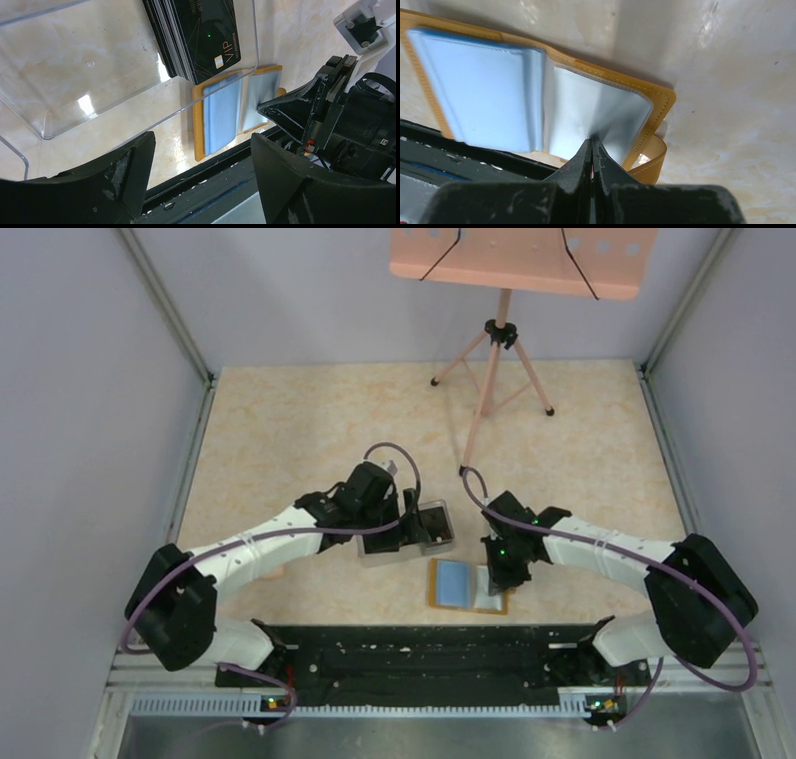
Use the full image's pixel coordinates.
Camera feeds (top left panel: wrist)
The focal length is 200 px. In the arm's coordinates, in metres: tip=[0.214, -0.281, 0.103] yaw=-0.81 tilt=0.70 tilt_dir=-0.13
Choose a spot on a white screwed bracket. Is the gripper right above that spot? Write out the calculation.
White screwed bracket: at (362, 28)
Going straight down, the gripper lands at: (155, 99)
Gap right in the picture ~ 0.136 m
Gap up in the picture ~ 0.075 m
Picture right, in the arm's axes = (cos(yaw), sin(yaw)) = (cos(-0.81), sin(-0.81)) = (0.689, -0.724)
Picture up, in the arm's axes = (-sin(yaw), cos(yaw)) = (0.724, 0.689)
Move = gap right * picture right + gap up * picture up = 0.136 * (0.689, -0.724) + 0.075 * (0.724, 0.689) = (0.148, -0.047) m
New position = tip + move = (0.214, -0.281) + (0.148, -0.047) = (0.362, -0.328) m
Distance to move = sqrt(0.148**2 + (-0.047)**2) = 0.155 m
Lined up (within 0.02 m)? 0.155 >= 0.02, so no
